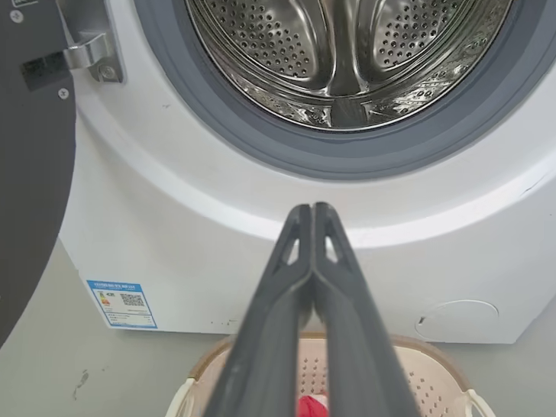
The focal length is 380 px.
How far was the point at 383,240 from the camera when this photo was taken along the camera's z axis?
1.367 feet

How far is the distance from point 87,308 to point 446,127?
0.61 m

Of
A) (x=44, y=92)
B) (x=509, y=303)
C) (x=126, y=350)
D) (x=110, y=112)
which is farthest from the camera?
(x=126, y=350)

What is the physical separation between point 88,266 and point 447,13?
2.206 ft

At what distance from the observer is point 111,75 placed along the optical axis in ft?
1.09

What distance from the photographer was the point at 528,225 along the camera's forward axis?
1.242ft

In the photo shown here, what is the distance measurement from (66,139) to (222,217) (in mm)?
166

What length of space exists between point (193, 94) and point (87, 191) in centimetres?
15.5

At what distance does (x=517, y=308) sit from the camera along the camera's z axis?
48.2cm

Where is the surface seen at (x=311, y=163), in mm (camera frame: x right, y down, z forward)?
(33, -45, 378)

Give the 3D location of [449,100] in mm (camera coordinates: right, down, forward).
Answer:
(177, -112, 369)

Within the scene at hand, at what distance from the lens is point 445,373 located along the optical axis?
1.338 feet

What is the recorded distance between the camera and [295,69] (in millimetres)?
700

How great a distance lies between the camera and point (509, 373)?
538 millimetres

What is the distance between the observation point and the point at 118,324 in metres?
0.58

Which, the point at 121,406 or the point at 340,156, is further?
the point at 121,406

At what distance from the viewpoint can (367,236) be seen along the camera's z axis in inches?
16.63

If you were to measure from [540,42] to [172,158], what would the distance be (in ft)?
1.13

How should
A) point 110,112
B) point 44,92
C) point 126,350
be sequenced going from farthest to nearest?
point 126,350
point 110,112
point 44,92

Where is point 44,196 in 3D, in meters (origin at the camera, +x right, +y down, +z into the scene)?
(-0.171, -0.009, 0.295)

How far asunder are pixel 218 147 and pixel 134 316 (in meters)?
0.31

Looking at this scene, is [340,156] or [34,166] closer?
[34,166]

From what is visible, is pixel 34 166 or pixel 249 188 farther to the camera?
pixel 249 188
